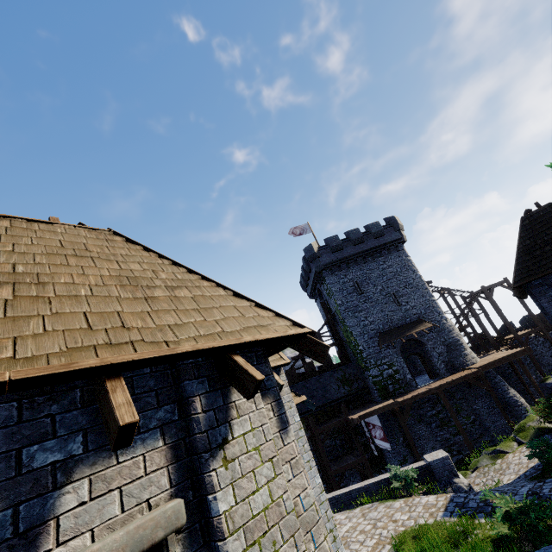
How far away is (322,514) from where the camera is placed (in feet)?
21.9

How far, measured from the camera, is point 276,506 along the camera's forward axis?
3.06 metres

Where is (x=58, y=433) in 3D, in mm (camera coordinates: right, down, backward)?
(-1882, 1360, -2385)

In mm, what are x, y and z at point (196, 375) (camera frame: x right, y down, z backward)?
(-932, 1163, -3223)

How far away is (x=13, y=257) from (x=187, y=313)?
2199 millimetres

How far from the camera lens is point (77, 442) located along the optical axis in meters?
2.44

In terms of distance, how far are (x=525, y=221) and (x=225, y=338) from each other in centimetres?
1812

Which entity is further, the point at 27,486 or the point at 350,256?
the point at 350,256

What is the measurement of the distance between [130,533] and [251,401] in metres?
1.62

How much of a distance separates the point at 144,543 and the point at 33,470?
3.53ft

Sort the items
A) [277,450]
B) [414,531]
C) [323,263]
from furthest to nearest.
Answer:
[323,263] > [414,531] > [277,450]

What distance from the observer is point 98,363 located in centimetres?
237

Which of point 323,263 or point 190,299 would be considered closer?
point 190,299

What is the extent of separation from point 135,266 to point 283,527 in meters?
3.94

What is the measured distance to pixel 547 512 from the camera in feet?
21.2

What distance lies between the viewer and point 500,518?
6434 mm

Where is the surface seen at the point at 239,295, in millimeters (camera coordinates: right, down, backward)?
(-641, 339, -4824)

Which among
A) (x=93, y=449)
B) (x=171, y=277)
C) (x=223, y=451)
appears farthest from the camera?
(x=171, y=277)

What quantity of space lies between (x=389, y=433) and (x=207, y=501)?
84.0ft

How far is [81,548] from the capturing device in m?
2.15

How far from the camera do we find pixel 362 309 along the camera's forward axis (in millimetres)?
28531

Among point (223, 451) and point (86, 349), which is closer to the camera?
point (86, 349)

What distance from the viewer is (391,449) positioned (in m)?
21.5
